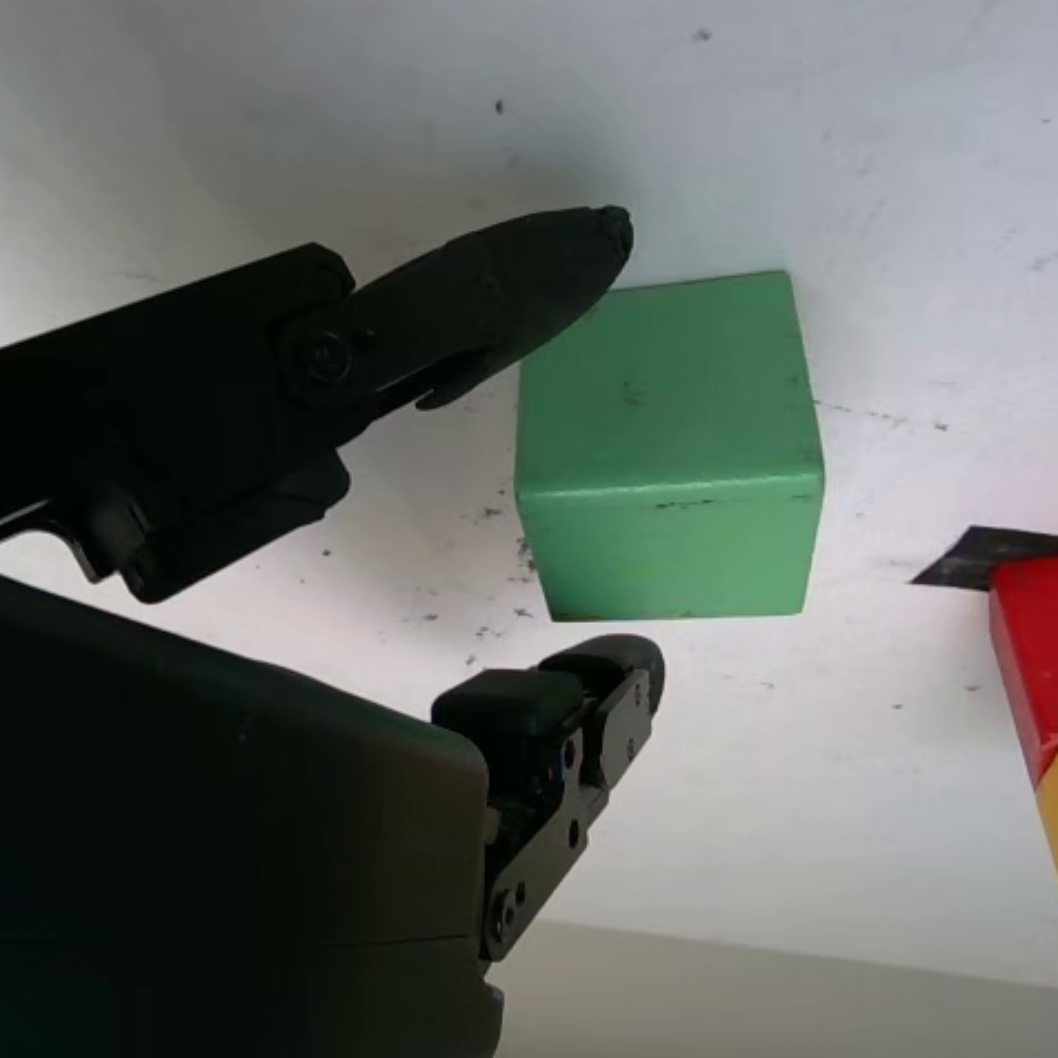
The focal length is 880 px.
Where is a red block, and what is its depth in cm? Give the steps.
Location: (1047, 603)
Opposite edges: (1047, 559), (1047, 767)
Apparent size = 767 - 559 = 208 px
Real size ~ 5.2 cm
Depth = focal length * real size / apparent size = 880 * 5.2 / 208 = 22.0 cm
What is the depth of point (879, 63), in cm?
12.4
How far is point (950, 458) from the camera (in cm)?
19.3
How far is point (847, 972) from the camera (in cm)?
70.9
